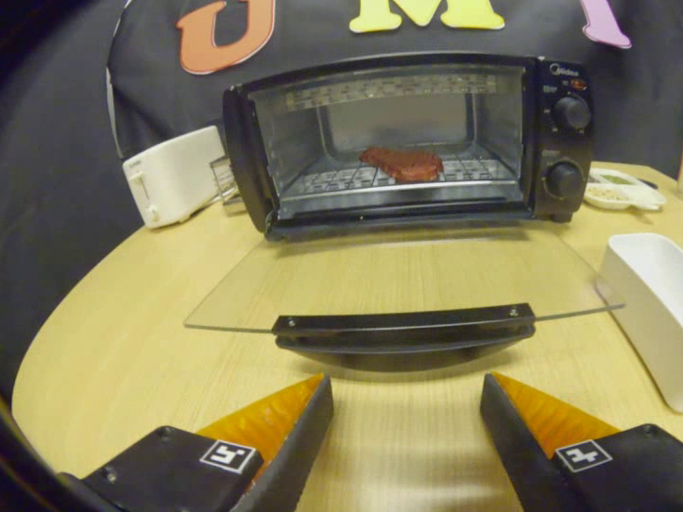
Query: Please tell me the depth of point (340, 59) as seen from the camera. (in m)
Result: 0.531 metres
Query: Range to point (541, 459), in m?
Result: 0.055 metres
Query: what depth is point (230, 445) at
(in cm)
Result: 7.3 centimetres
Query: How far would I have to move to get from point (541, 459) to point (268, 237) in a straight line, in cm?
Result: 29.3 centimetres
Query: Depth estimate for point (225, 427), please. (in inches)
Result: 3.6 inches
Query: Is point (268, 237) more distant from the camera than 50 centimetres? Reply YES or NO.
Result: NO
